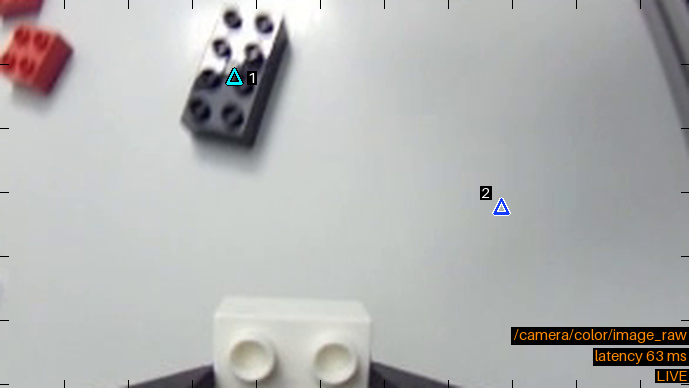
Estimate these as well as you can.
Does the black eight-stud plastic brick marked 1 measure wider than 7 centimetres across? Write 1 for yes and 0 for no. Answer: 0
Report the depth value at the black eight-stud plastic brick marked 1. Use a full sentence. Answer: The camera sees the black eight-stud plastic brick marked 1 at a depth of 23.2 centimetres.
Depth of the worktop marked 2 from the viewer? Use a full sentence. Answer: Looking through the camera, the worktop marked 2 is about 22.4 centimetres away.
